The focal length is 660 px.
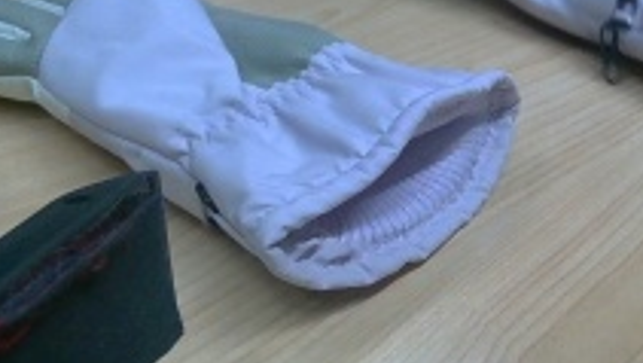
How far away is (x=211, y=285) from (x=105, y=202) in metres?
0.111

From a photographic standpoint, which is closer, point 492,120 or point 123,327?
point 123,327

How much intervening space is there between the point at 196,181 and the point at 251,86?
43mm

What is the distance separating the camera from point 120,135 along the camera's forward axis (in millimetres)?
212

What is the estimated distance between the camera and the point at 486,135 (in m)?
0.220

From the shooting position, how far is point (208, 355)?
6.72 inches

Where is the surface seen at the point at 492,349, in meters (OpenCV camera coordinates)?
(0.045, 0.044, 0.168)

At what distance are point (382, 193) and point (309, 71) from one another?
0.052m

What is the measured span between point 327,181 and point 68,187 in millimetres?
102

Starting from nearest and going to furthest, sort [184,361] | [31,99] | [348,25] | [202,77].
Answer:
1. [184,361]
2. [202,77]
3. [31,99]
4. [348,25]

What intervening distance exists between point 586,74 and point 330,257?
0.647ft

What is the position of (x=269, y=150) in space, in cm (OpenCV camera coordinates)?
(-1.3, -0.8, 18.5)

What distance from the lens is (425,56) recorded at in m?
0.319

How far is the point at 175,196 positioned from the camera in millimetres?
206

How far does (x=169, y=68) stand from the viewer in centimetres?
21.9

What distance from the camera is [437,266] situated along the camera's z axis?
0.195m

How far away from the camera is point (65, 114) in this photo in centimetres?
23.3

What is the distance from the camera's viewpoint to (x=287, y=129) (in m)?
0.197

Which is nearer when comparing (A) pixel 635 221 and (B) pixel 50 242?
(B) pixel 50 242

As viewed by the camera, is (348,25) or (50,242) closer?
(50,242)

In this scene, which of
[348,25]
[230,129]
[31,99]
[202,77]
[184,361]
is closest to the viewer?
[184,361]

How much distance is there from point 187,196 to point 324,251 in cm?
5.0

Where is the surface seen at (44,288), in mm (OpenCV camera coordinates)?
(-26, 10, 69)
